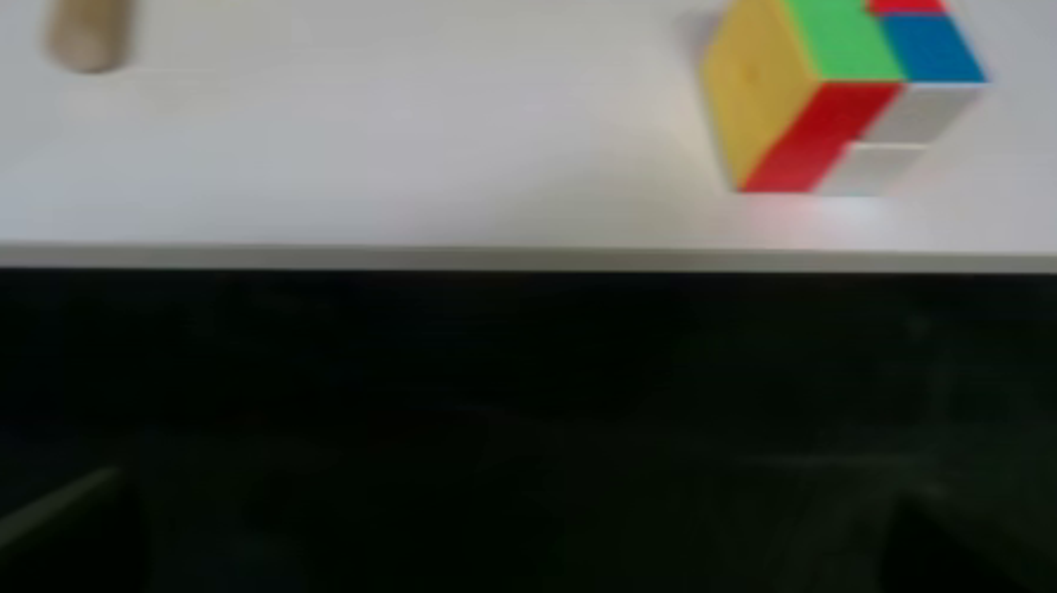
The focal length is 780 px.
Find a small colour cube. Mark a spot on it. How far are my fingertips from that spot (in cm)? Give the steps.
Where the fingertips would meet: at (522, 482), depth ≈ 9.8 cm
Small colour cube: at (842, 74), depth ≈ 20.6 cm
Ahead = object depth - fingertip depth = 20.6 - 9.8 = 10.8 cm
Right of the fingertips ≈ 8.6 cm
Down from the fingertips ≈ -7.6 cm
Distance = √(ahead² + right² + down²) = √(10.8² + 8.6² + (-7.6)²) = 15.8 cm
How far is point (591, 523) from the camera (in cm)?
26.2
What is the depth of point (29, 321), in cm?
26.5
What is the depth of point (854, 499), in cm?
28.0
